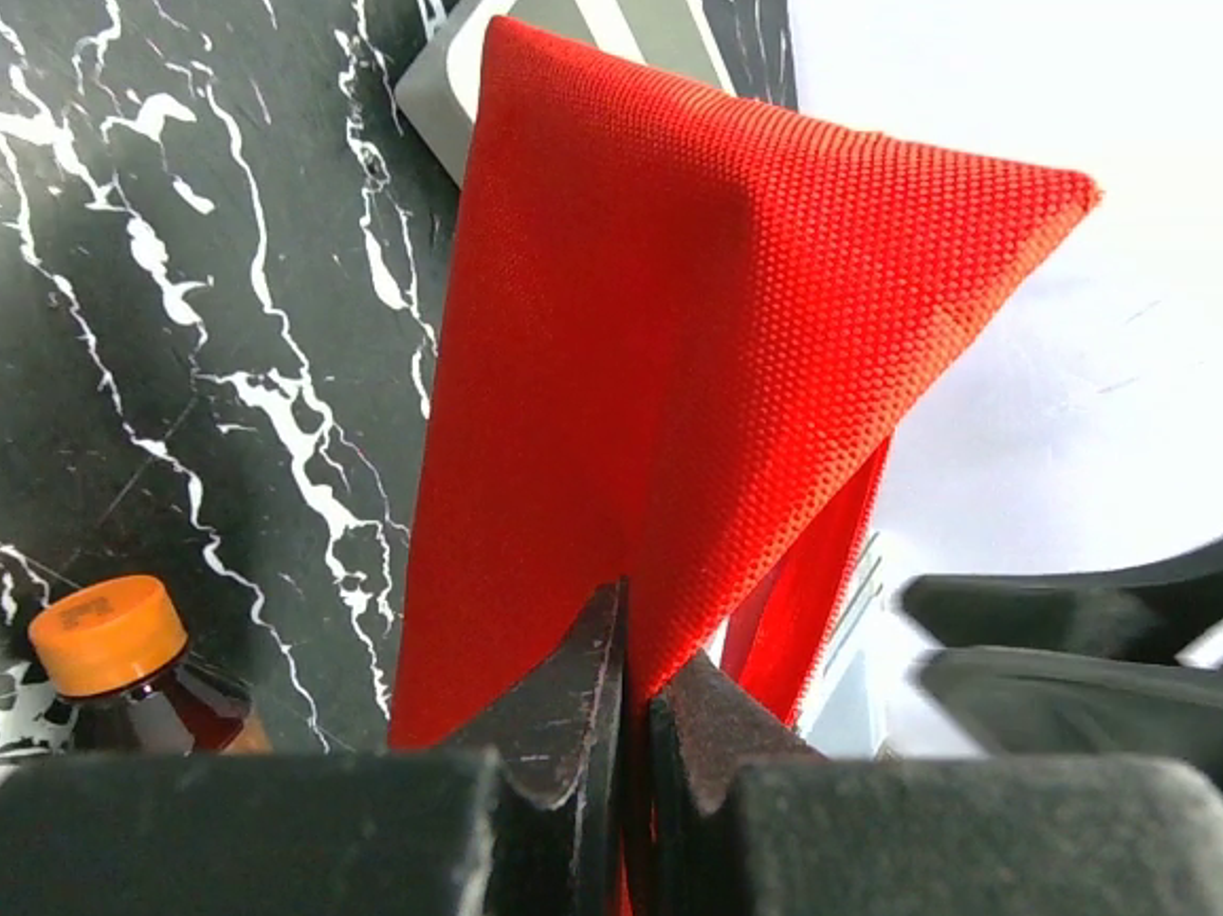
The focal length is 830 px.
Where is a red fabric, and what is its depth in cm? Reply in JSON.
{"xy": [712, 288], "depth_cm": 10.5}
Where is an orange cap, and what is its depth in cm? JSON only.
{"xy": [104, 637], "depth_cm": 18.3}
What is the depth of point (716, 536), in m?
0.096
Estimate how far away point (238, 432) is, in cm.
23.9
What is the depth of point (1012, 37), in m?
0.476
